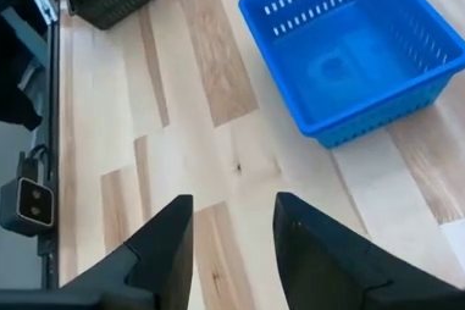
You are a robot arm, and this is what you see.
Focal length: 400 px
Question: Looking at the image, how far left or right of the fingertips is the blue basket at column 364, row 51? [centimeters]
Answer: 13.7 right

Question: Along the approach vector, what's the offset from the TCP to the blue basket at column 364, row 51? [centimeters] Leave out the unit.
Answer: 25.5

